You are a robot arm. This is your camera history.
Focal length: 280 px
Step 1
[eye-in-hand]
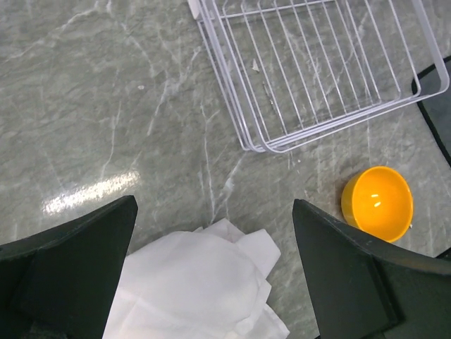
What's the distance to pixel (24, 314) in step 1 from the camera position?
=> approximately 6.9 centimeters
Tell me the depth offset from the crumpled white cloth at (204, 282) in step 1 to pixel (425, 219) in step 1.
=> approximately 17.0 centimeters
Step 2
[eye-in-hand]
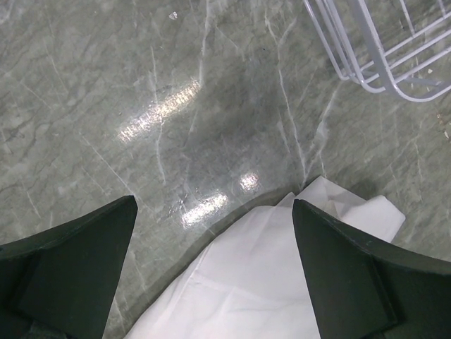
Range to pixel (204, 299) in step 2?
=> approximately 28.2 centimeters
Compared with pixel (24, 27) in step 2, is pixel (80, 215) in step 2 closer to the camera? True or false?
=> false
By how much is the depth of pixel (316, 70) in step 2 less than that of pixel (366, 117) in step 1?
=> 21.3 centimeters
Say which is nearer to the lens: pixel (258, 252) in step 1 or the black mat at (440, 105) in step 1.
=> pixel (258, 252) in step 1
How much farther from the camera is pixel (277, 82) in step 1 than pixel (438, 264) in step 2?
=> 37.2 centimeters
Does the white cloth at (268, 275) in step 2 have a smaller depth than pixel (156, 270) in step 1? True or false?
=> true
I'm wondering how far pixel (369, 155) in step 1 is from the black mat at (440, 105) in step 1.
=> approximately 20.5 centimeters
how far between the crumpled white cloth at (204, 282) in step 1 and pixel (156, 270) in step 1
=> approximately 5.9 centimeters
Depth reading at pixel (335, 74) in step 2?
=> approximately 27.0 centimeters
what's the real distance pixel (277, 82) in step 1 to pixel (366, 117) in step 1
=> approximately 17.7 centimeters
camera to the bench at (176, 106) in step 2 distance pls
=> approximately 27.0 centimeters
